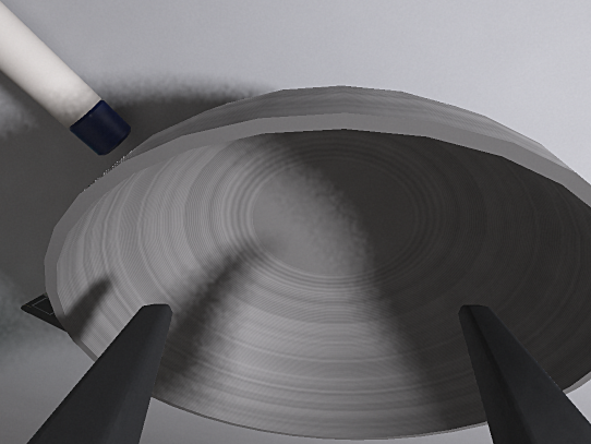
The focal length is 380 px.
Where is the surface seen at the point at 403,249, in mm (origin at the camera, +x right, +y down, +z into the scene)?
(48, 12, 167)

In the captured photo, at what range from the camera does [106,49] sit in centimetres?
11.9

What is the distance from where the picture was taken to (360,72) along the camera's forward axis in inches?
4.61

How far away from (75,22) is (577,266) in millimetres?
167

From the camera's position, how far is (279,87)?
4.84 inches

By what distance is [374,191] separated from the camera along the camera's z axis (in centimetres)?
14.6

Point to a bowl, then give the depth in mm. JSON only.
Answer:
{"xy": [346, 261], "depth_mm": 177}

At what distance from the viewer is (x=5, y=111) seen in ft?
0.453

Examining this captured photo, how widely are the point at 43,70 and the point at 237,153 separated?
0.061 metres

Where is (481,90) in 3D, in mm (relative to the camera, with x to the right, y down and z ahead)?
(59, -42, 118)

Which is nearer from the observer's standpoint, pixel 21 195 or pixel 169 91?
pixel 169 91

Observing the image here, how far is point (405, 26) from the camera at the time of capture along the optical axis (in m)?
0.107

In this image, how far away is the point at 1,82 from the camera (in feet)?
0.426

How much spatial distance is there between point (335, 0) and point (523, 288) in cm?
11.8

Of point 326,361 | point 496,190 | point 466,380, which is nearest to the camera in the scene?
point 496,190

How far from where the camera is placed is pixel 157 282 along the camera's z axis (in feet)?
0.509

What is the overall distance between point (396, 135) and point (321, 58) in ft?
0.111
